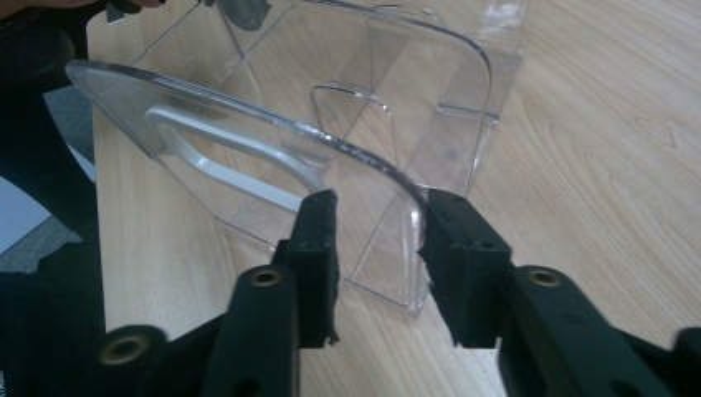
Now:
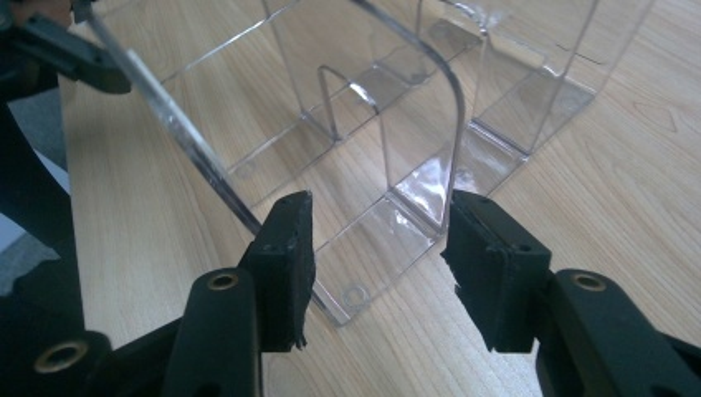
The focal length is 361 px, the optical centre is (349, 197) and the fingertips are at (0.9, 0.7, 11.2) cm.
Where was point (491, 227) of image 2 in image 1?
[459, 225]
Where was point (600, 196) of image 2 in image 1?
[595, 205]
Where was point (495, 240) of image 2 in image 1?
[460, 237]
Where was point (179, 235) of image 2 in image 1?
[193, 224]
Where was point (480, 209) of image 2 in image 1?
[452, 207]
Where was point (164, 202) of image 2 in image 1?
[181, 192]
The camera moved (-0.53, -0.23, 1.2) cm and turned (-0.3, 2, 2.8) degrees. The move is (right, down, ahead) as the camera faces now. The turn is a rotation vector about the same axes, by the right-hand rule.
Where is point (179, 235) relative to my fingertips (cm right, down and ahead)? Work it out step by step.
In image 1: (193, 224)
Lens distortion: small
With the camera's turn undone = (193, 224) rotated by (0.3, -2, -2.8) degrees = (179, 231)
Parallax in y = 231 - 235 = -4 px, too small to triangulate
Depth by eye ≈ 24.1 cm
Right of the camera ≈ -11.5 cm
Down from the camera ≈ 2.5 cm
From the fingertips = (right, down, depth) - fingertips = (-11.5, 2.5, 24.1) - (0.9, 0.7, 11.2) = (-12.4, 1.8, 12.9) cm
Between the fingers? no
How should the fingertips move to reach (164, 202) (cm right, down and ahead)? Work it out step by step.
In image 1: (181, 192)
Lens distortion: small
With the camera's turn undone = (181, 192) rotated by (0.3, -2, -2.8) degrees = (165, 199)
Parallax in y = 199 - 202 = -3 px, too small to triangulate
Depth by eye ≈ 25.8 cm
Right of the camera ≈ -13.4 cm
Down from the camera ≈ 0.3 cm
From the fingertips = (right, down, depth) - fingertips = (-13.4, 0.3, 25.8) - (0.9, 0.7, 11.2) = (-14.3, -0.4, 14.6) cm
Between the fingers? no
